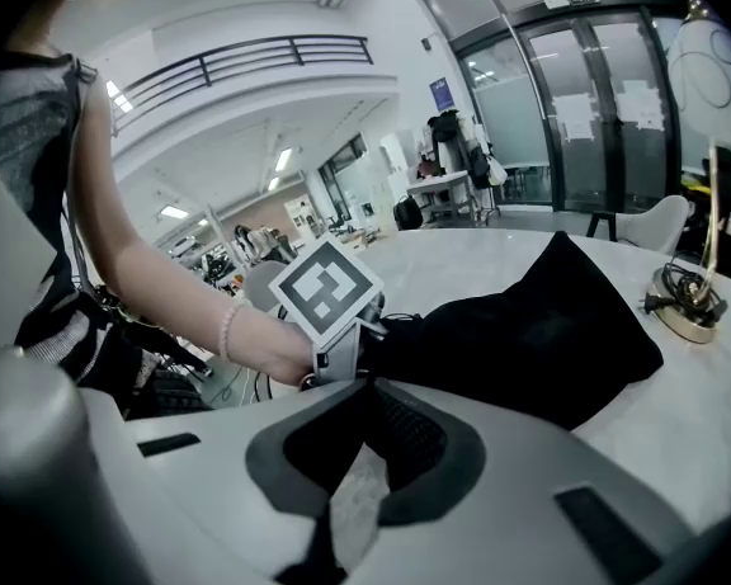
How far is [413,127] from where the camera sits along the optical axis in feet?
8.086

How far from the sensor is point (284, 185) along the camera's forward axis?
4790mm

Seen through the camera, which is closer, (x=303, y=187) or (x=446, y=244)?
(x=446, y=244)

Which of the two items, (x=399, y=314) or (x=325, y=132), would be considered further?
(x=325, y=132)

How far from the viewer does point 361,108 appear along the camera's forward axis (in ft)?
9.168

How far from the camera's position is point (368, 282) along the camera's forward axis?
0.434ft

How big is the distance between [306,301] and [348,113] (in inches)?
183.55

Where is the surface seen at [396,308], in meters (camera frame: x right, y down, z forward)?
(0.060, 0.032, 0.366)

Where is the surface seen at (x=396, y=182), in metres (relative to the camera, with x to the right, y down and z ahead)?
(0.521, -1.888, 2.961)

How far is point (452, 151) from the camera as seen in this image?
6.645 feet

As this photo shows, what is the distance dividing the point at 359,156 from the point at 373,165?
4.485ft

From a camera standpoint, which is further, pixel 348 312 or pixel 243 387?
pixel 243 387

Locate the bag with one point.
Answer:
[541,333]

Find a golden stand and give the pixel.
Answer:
(688, 326)

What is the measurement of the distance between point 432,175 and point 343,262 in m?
2.873

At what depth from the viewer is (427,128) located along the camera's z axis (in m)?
2.131

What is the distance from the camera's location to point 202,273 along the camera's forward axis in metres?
1.921

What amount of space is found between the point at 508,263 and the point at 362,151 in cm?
484.7

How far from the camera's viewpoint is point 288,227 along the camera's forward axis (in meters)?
5.035
